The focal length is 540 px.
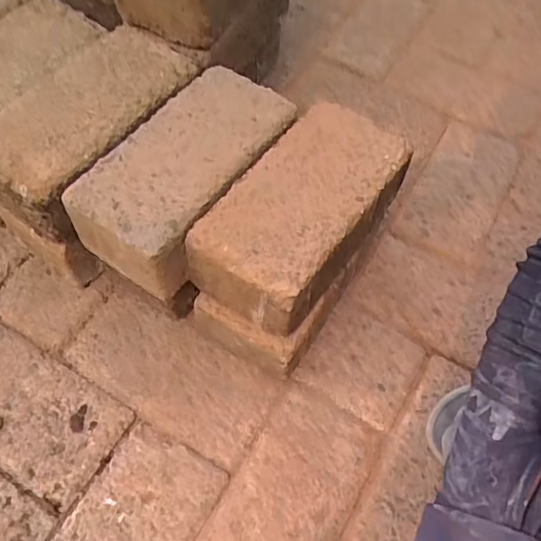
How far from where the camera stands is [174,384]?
534 millimetres

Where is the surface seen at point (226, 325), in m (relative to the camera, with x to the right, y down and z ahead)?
(-0.040, 0.050, 0.491)

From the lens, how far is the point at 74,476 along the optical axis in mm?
487

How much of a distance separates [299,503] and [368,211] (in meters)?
0.267

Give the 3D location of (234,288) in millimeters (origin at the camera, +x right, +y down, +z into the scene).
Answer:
(-29, 15, 437)

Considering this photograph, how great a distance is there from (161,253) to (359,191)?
0.173m

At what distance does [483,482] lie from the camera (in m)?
0.300

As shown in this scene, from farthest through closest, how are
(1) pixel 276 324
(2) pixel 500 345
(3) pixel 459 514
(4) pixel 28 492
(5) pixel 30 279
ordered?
(5) pixel 30 279 → (4) pixel 28 492 → (1) pixel 276 324 → (2) pixel 500 345 → (3) pixel 459 514

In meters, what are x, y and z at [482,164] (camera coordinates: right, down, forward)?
(0.271, -0.135, 0.689)

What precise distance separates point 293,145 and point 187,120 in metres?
0.101

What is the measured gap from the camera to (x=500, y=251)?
641mm

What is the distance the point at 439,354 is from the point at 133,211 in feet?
1.127

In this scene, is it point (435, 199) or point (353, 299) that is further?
point (435, 199)

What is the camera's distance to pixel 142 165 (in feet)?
1.518

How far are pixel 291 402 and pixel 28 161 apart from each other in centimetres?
32.2

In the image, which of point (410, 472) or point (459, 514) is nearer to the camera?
point (459, 514)

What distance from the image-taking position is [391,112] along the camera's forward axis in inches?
30.27

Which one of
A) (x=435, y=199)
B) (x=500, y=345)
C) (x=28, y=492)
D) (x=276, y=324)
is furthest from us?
(x=435, y=199)

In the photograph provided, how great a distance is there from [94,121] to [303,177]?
0.631 ft

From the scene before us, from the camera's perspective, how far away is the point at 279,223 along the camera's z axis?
0.433 metres

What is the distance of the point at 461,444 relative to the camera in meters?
0.328

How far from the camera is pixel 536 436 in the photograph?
0.304m

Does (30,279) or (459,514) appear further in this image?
(30,279)
